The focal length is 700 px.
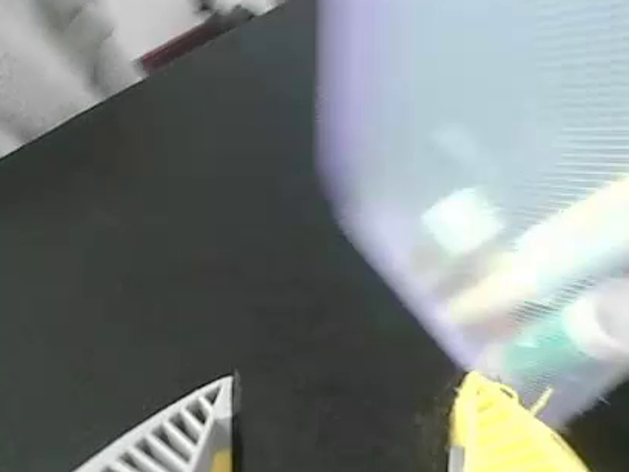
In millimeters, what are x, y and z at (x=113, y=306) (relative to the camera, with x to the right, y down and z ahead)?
(-97, 34, 332)

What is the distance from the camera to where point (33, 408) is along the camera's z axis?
30.4 centimetres

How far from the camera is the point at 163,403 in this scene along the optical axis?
0.964 feet

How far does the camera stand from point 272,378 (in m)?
0.293

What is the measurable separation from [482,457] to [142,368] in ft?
0.718

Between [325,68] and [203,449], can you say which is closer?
[203,449]

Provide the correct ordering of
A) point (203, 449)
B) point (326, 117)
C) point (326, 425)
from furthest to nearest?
point (326, 117) → point (326, 425) → point (203, 449)

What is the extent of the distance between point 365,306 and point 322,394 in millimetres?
44

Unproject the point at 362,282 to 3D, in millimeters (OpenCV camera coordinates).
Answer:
(21, 21, 316)

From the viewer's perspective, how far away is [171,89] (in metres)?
0.436

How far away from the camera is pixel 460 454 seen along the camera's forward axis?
0.400ft

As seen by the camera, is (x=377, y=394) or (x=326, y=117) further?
(x=326, y=117)

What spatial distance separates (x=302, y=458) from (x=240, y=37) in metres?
0.292

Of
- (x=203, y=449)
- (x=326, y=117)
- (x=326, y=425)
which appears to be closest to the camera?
(x=203, y=449)

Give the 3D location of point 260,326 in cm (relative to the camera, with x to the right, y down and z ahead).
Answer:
(-2.4, 4.0, 31.0)

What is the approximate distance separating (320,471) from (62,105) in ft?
1.055

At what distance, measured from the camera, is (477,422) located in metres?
0.126

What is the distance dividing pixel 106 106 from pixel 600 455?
337mm

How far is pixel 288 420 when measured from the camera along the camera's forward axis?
11.03 inches

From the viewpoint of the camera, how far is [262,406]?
28.6 centimetres

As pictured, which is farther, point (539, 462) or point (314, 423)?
point (314, 423)

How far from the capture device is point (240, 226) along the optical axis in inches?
13.77

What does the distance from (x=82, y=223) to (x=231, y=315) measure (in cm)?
11.3
